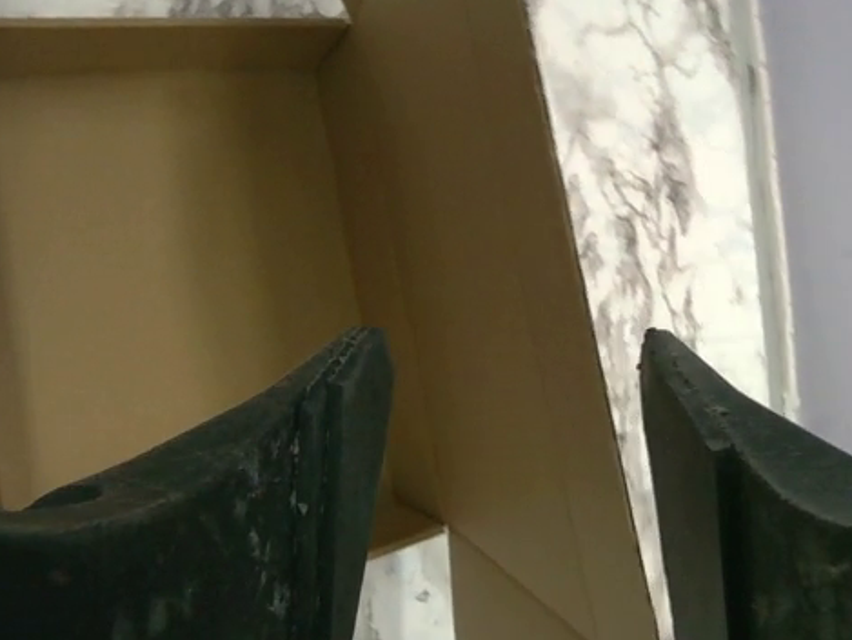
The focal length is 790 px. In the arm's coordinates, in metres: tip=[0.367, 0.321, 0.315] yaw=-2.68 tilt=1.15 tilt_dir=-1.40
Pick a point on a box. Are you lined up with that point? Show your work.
Box: pixel (222, 186)
Going straight down, the gripper lands at: (222, 379)
Offset right in the image ≈ -0.006 m
Offset up in the image ≈ 0.100 m
Image right, in the arm's axes = (cos(yaw), sin(yaw)) = (cos(-2.68), sin(-2.68)) = (-0.895, -0.445)
Image up, in the arm's axes = (-sin(yaw), cos(yaw)) = (0.445, -0.895)
Move = offset right · image right + offset up · image up = -0.006 · (-0.895, -0.445) + 0.100 · (0.445, -0.895) = (0.050, -0.087) m
Goal = tip + move = (0.367, 0.321) + (0.050, -0.087) = (0.417, 0.234) m
Length of the move = √(0.050² + (-0.087)²) = 0.100 m
Lined up (within 0.02 m)? 0.100 ≥ 0.02, so no
